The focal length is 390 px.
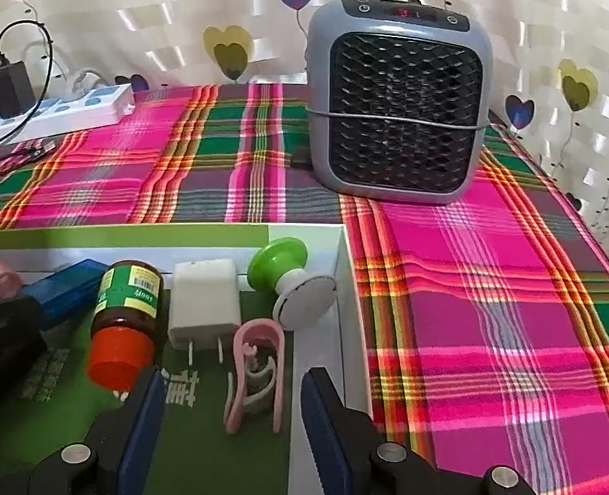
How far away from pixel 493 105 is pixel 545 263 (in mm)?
304

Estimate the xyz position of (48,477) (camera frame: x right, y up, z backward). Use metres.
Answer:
(-0.048, -0.045, -0.055)

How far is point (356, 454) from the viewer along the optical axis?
77 mm

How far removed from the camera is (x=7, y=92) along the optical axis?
1.131ft

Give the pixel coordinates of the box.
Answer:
(350, 336)

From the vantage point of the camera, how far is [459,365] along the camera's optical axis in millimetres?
171

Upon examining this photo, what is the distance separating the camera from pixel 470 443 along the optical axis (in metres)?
0.143

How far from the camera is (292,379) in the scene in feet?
0.537

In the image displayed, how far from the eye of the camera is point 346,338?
6.65 inches

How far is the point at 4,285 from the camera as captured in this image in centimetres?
17.5

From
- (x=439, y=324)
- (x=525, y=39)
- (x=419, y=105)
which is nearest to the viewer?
(x=439, y=324)

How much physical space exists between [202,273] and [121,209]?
4.50 inches

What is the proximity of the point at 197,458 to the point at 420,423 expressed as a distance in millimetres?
93

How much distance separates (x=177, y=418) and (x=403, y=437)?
3.72 inches

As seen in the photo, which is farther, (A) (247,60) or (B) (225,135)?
(A) (247,60)

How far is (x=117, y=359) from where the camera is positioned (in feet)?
0.438

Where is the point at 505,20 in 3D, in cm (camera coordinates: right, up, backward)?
(25.2, 26.9, -36.9)

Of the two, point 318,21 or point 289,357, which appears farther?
point 318,21
